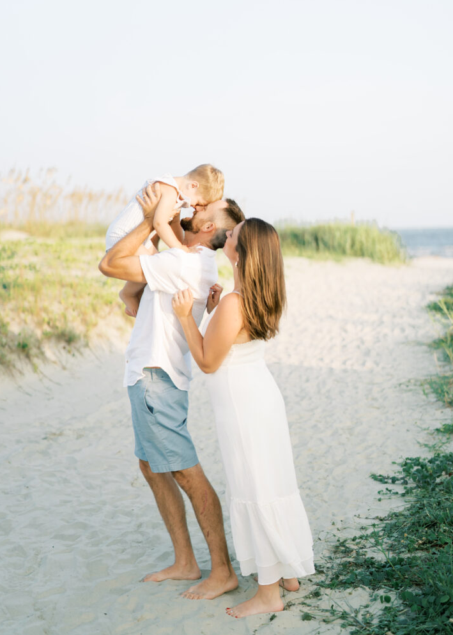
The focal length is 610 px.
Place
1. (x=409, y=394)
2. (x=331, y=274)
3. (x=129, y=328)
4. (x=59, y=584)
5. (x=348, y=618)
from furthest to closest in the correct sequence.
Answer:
(x=331, y=274), (x=129, y=328), (x=409, y=394), (x=59, y=584), (x=348, y=618)

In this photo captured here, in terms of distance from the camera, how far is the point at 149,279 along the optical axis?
114 inches

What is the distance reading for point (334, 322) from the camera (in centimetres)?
1163

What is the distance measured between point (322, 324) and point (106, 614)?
878 centimetres

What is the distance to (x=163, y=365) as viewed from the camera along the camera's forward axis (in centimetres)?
297

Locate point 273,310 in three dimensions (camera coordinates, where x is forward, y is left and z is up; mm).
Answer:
(2898, -221, 32)

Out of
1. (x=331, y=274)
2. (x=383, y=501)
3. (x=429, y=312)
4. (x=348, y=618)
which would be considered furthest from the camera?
(x=331, y=274)

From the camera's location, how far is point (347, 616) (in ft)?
9.48

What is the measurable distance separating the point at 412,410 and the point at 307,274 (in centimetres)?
1113

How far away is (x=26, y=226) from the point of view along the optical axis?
48.4ft

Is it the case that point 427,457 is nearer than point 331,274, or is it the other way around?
point 427,457

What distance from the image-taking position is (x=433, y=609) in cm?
274

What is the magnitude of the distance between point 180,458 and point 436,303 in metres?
10.3

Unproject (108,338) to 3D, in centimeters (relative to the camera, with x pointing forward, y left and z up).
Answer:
(905, 175, -32)

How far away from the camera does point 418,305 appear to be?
12905mm

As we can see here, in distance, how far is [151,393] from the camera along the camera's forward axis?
2.99m

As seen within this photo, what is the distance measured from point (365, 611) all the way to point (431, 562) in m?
0.46

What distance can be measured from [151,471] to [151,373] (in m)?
0.55

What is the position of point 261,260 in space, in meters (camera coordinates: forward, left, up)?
(2.84, -0.16, 0.26)

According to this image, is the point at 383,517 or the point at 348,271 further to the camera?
the point at 348,271

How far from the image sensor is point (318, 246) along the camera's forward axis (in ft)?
69.1

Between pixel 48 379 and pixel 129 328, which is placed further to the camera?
pixel 129 328

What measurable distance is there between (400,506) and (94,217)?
13.6 m
